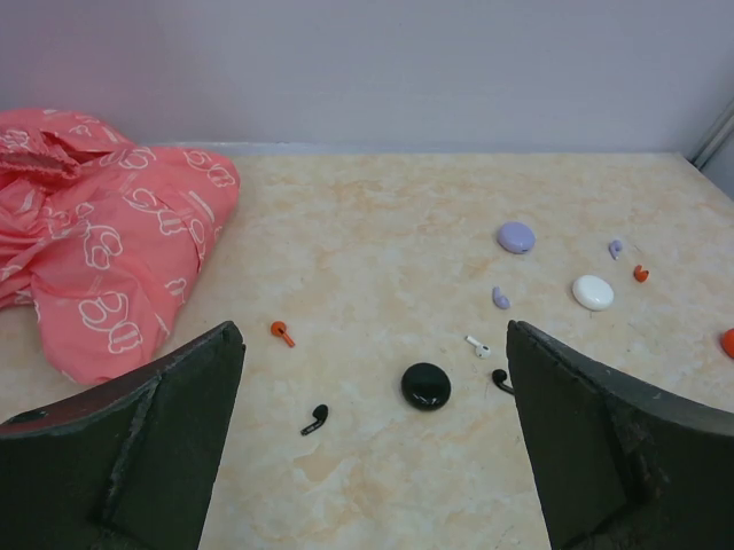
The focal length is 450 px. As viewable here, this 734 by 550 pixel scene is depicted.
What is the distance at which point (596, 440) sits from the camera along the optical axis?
0.291ft

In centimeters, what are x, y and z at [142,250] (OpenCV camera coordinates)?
(-21.6, -2.4, 41.9)

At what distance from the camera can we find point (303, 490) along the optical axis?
0.37 metres

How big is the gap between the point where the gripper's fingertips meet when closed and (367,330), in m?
0.34

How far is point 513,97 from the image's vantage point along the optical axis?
0.71m

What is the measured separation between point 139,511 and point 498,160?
0.75m

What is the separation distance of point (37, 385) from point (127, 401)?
1.340ft

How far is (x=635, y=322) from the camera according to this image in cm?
55.0

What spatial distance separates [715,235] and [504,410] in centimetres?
52.1

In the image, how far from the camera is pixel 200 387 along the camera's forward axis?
11.4 cm

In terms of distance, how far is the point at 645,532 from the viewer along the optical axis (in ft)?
0.24

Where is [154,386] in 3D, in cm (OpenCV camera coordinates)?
(-4.5, 2.3, 9.2)

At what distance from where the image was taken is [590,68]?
693mm

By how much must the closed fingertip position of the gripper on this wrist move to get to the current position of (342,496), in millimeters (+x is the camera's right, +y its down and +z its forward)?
(-26, 165, 223)

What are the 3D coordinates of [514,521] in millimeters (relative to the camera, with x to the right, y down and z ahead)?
(120, 210, 378)

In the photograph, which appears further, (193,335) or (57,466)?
(193,335)

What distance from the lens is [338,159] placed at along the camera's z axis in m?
0.69

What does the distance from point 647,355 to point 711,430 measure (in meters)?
0.54

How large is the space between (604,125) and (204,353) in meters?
0.86

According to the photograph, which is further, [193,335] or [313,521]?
[193,335]

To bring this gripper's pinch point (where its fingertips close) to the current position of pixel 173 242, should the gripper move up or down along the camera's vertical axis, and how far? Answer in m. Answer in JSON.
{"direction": "up", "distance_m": 0.052}

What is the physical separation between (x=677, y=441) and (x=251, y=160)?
65.8 centimetres

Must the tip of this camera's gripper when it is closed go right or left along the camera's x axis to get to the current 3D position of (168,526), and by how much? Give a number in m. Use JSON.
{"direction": "left", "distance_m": 0.046}

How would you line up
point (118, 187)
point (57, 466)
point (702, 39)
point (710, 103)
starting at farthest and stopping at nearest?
point (710, 103)
point (702, 39)
point (118, 187)
point (57, 466)

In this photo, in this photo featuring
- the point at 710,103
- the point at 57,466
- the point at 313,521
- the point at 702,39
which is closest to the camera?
the point at 57,466

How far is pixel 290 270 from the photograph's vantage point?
526mm

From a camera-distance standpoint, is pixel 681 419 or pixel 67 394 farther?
pixel 67 394
